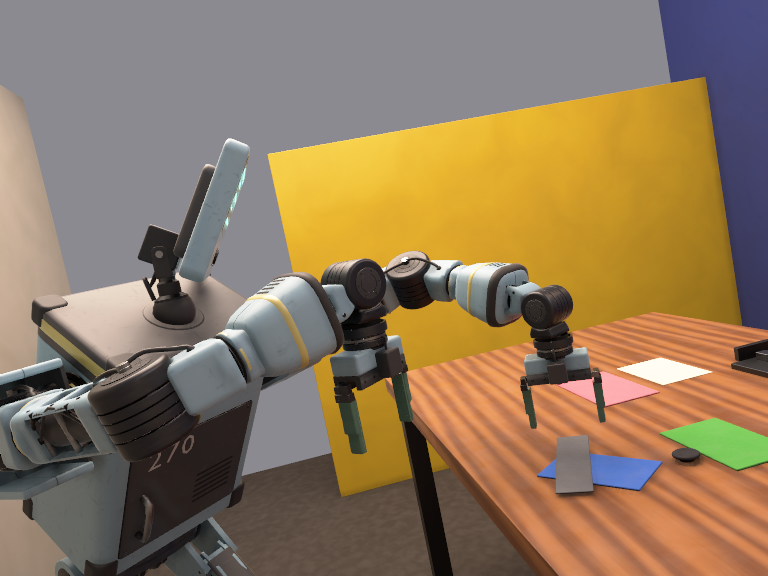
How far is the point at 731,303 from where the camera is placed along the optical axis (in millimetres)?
3367

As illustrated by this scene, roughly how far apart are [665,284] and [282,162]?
6.858 feet

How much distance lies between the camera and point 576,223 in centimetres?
318.4

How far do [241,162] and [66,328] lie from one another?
374mm

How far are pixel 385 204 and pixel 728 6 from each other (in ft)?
6.333

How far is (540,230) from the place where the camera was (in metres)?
3.152

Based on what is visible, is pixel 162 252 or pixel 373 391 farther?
pixel 373 391

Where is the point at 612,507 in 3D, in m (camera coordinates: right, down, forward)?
(0.345, 0.332, 0.935)

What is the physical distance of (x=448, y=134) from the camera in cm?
304.0

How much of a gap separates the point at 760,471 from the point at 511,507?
1.258ft

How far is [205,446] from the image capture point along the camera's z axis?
3.718 feet

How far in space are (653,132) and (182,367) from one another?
3.149 metres

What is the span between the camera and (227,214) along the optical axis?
0.946 m

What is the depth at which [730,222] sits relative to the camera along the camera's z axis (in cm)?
330.9

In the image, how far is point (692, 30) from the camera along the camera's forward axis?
129.23 inches

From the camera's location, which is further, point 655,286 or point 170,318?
point 655,286

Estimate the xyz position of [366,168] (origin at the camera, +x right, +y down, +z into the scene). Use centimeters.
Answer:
(-8.4, -57.5, 297.9)

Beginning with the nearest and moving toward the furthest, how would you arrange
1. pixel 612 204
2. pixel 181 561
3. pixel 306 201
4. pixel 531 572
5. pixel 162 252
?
pixel 162 252 < pixel 181 561 < pixel 531 572 < pixel 306 201 < pixel 612 204

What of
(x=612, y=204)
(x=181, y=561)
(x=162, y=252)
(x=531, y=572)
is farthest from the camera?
(x=612, y=204)

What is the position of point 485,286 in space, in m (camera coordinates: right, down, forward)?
(0.186, -0.003, 1.133)

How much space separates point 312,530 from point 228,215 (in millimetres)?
2129

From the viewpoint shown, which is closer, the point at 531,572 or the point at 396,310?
the point at 531,572

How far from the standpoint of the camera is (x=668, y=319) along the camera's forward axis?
2.056m
